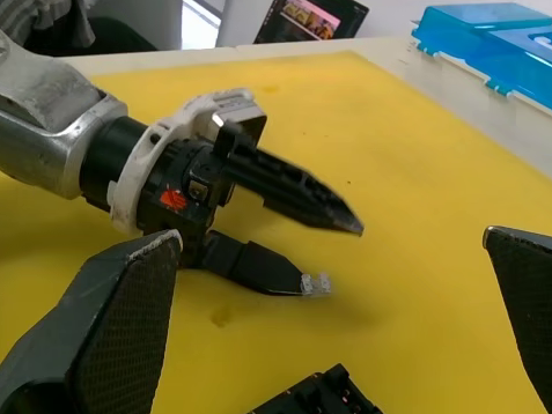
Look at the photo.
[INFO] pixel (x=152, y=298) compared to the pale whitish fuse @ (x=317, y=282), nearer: Pixel (x=152, y=298)
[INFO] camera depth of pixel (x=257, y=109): 31 cm
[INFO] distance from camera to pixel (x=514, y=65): 51 cm
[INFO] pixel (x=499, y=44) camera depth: 52 cm
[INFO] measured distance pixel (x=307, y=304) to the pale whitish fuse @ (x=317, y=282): 2 cm
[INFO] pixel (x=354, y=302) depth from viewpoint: 27 cm
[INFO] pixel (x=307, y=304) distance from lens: 26 cm
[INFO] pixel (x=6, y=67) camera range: 23 cm
